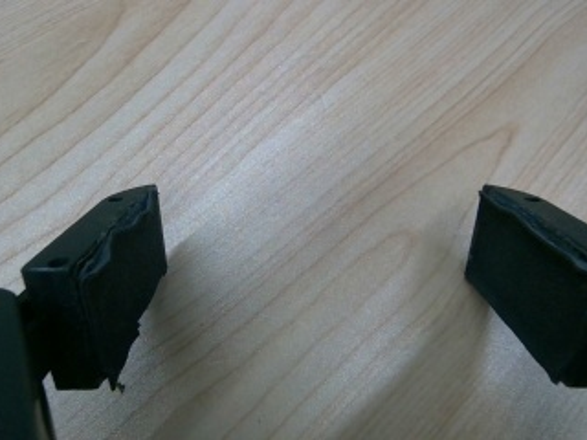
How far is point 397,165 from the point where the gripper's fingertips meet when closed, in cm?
2.7

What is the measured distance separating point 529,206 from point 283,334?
5.9 centimetres

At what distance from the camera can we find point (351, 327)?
0.096 m

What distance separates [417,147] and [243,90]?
56 millimetres

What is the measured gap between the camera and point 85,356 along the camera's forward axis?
0.063 metres

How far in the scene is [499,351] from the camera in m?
0.094

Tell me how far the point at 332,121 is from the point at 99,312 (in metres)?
0.083

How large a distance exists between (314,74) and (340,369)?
0.089 meters

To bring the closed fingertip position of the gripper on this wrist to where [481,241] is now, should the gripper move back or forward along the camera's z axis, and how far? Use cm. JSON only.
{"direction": "back", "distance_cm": 2.7}

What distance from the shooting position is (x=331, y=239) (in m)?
0.105

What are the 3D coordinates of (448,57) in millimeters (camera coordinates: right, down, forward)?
(51, -54, 131)

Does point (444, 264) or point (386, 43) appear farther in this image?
point (386, 43)

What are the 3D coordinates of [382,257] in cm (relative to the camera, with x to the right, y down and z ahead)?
(2.3, 1.0, 10.3)

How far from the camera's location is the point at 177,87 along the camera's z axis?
0.124 meters

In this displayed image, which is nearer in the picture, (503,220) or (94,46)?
(503,220)

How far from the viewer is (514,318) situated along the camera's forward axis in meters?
0.077

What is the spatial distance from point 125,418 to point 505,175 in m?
0.116

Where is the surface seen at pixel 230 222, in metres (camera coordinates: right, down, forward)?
(-0.017, 0.001, 0.106)

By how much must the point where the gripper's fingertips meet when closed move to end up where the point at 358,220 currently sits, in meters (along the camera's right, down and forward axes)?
(0.009, -0.002, -0.005)

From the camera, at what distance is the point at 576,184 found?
113mm

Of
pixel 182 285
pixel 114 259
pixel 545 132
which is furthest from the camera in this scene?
pixel 545 132

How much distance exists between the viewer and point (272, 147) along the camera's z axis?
11.6 centimetres

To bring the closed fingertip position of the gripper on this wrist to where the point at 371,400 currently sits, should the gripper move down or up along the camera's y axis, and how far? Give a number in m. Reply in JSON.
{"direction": "down", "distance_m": 0.039}

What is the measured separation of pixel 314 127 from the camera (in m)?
0.119

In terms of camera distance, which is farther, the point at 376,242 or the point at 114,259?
the point at 376,242

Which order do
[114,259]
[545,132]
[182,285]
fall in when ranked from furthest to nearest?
[545,132] > [182,285] > [114,259]

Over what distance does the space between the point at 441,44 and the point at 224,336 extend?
0.116m
